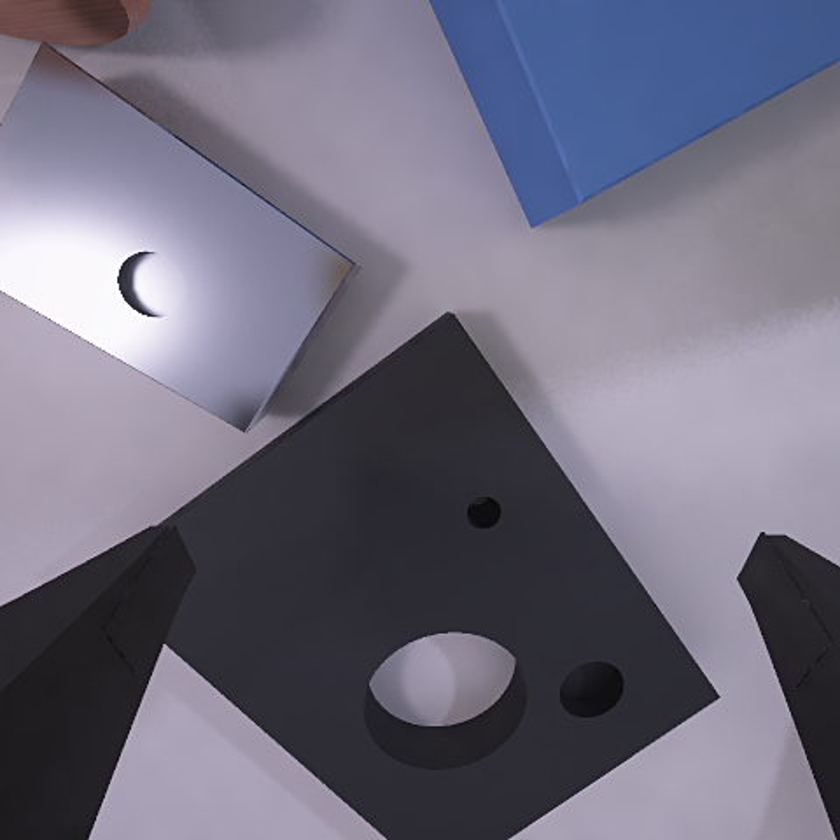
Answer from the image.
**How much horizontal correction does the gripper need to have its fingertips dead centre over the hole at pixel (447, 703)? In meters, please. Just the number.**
0.080

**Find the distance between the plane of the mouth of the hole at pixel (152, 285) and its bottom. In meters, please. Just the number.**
0.004

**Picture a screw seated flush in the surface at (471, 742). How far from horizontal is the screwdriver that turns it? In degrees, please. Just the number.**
0

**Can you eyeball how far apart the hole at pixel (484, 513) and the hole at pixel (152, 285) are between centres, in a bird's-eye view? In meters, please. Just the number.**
0.100

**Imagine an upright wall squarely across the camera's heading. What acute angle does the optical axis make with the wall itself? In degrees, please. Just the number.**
14

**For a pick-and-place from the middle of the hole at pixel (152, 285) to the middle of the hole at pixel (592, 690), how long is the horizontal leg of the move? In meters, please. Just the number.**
0.172

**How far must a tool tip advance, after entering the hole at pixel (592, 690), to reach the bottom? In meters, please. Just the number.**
0.009

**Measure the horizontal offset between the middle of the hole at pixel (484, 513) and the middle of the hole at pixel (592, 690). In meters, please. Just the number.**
0.074

